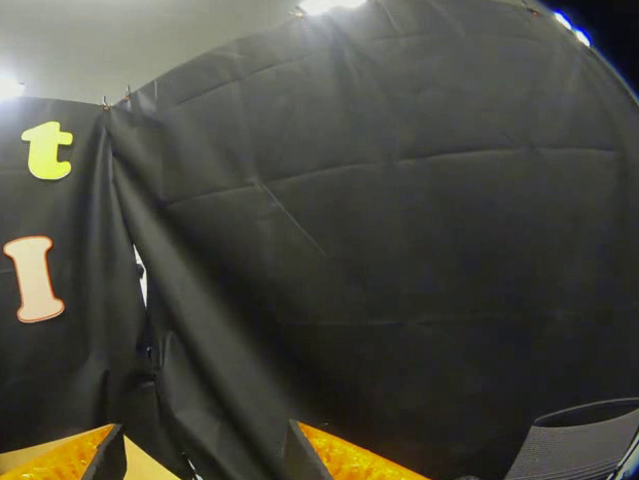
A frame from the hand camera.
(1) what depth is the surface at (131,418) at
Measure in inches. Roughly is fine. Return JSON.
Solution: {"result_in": 32}
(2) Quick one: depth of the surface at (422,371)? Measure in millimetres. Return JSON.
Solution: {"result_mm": 596}
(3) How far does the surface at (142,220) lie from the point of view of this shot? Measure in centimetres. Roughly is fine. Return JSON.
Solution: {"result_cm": 92}
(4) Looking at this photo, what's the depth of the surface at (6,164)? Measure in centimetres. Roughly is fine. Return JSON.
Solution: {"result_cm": 68}
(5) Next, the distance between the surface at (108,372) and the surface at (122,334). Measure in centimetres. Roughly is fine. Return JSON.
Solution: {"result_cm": 18}
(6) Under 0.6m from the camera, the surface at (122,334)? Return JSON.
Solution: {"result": false}
